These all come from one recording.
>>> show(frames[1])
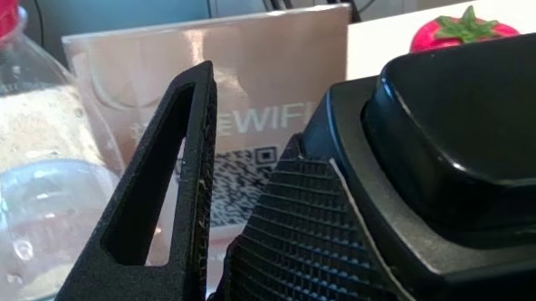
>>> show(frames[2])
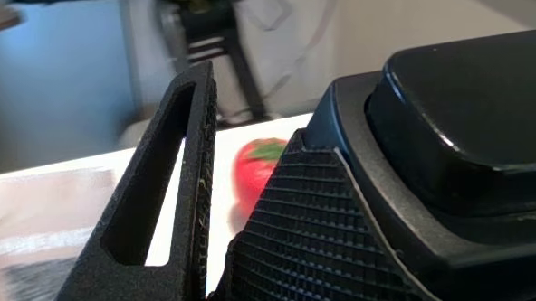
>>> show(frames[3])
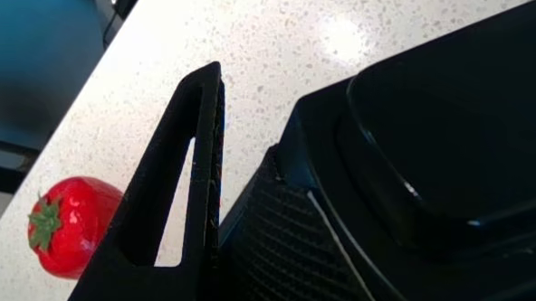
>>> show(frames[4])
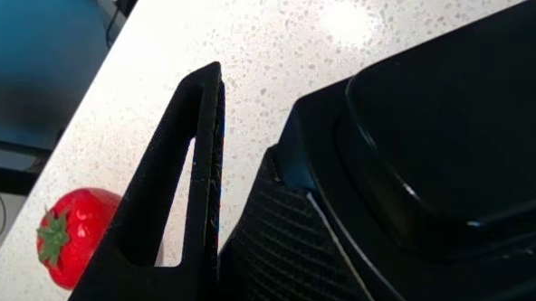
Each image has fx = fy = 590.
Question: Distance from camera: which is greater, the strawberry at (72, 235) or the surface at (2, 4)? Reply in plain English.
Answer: I'd go with the surface at (2, 4).

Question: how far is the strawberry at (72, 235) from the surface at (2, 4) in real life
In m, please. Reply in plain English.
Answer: approx 1.422 m

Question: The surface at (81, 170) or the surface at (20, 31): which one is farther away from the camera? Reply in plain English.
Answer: The surface at (20, 31) is farther.

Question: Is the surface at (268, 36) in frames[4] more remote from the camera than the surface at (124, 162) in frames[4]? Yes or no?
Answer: No.

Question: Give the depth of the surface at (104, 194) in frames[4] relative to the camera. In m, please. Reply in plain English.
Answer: Depth: 0.439 m.

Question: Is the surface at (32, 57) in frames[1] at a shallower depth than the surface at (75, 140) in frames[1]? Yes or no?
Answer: Yes.

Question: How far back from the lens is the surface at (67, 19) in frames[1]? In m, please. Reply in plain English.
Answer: Somewhere near 1.635 m.

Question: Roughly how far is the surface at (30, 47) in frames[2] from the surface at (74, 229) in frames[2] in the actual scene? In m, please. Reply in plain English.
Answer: ~1.491 m

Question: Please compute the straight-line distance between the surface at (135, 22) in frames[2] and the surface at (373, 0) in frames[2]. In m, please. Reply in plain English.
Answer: Best guess: 0.700 m.

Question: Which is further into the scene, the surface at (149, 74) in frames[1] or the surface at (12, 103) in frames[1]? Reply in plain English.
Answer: The surface at (149, 74) in frames[1] is more distant.

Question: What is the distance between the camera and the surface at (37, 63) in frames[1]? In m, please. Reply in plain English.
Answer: It's about 0.145 m away.

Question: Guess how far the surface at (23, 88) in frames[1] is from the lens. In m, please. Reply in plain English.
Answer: Somewhere near 0.141 m.

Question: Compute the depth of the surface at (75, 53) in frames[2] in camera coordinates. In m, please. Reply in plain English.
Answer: It's roughly 1.720 m from the lens.

